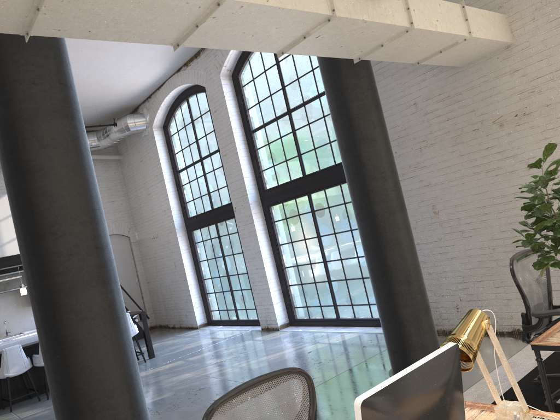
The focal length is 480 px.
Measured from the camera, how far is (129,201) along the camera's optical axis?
12.8 meters

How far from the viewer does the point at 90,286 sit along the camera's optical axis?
2.89 m

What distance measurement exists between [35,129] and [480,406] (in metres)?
2.80

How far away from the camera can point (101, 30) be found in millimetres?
2702

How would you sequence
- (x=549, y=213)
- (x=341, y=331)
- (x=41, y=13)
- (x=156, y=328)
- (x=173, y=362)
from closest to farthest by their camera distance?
1. (x=41, y=13)
2. (x=549, y=213)
3. (x=341, y=331)
4. (x=173, y=362)
5. (x=156, y=328)

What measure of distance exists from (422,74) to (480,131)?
3.30ft

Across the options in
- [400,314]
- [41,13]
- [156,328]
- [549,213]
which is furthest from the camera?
[156,328]

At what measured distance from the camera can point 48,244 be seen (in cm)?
283

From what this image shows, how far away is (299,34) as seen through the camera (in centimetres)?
340

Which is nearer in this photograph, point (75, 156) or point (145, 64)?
point (75, 156)

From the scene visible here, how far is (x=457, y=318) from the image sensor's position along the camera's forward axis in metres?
5.87

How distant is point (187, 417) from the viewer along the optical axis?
5.16 meters

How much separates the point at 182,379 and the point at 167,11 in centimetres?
544

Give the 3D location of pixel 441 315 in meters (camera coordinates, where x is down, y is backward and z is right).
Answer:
(1.22, -6.04, 2.01)

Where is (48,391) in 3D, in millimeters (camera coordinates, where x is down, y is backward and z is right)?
(2896, -8079, -3850)

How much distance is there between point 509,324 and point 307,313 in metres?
3.77

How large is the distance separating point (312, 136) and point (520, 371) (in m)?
4.62

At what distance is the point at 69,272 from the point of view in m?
2.84

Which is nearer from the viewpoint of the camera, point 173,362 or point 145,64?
point 173,362

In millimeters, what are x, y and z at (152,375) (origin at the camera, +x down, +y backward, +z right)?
(2439, -7489, -1964)

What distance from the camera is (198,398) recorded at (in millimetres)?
5755

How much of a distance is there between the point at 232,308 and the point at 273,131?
4040 millimetres

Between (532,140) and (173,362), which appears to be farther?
(173,362)
